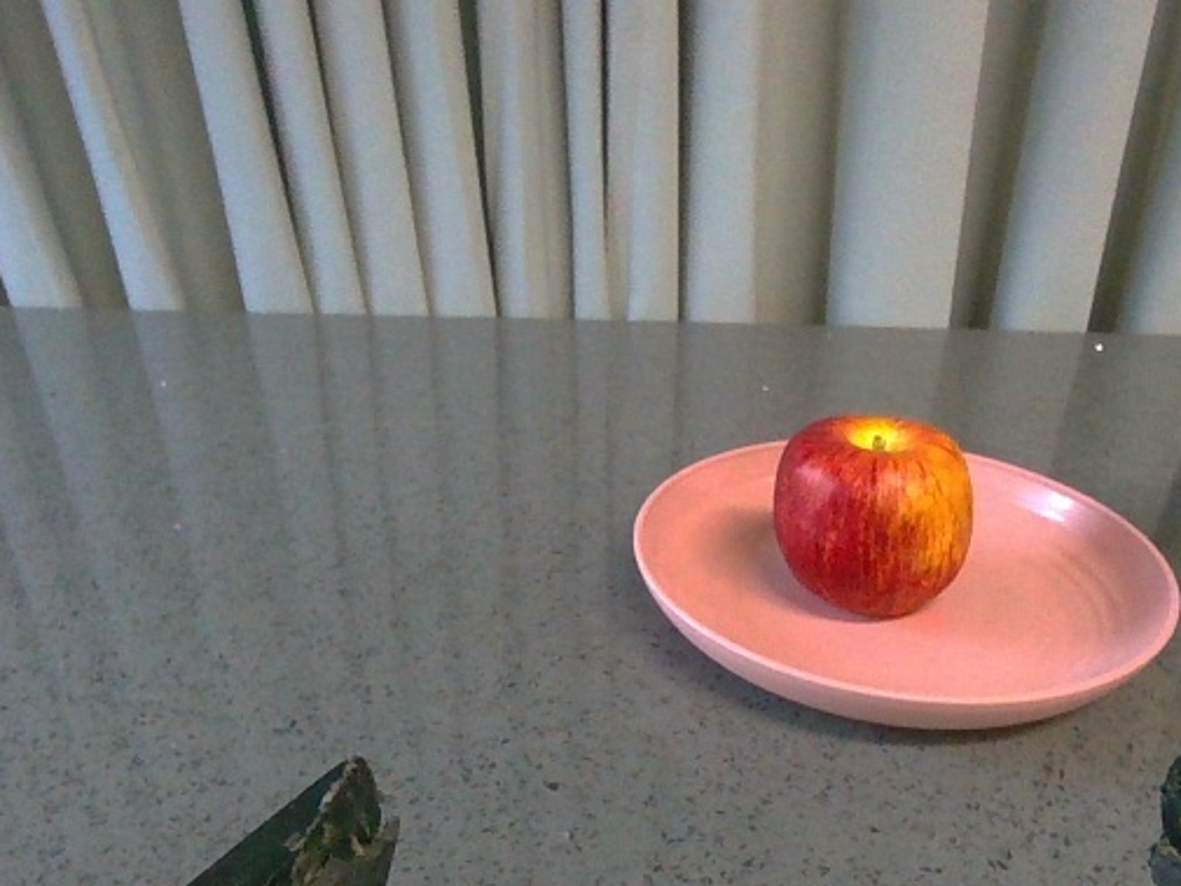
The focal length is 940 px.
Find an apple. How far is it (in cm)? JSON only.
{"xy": [875, 517], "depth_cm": 30.9}
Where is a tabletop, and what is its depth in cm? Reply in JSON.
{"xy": [394, 587], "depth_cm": 36.4}
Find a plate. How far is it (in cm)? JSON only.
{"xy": [1058, 634], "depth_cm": 33.2}
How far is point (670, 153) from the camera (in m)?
0.663
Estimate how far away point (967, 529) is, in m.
0.325
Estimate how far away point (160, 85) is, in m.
0.657
